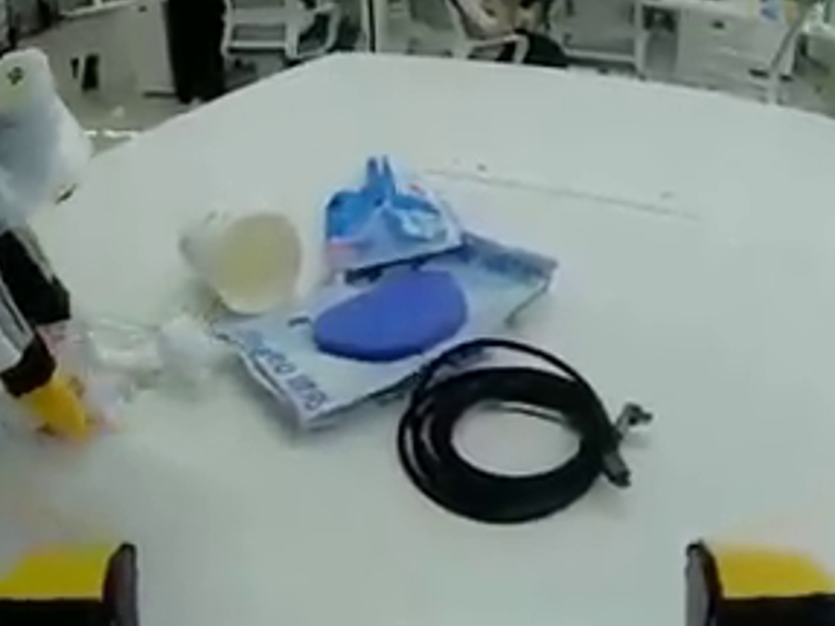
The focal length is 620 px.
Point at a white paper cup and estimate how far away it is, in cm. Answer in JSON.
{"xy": [245, 254], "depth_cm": 40.4}
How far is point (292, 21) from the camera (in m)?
2.839
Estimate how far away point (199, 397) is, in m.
0.349
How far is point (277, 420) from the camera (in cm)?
33.3
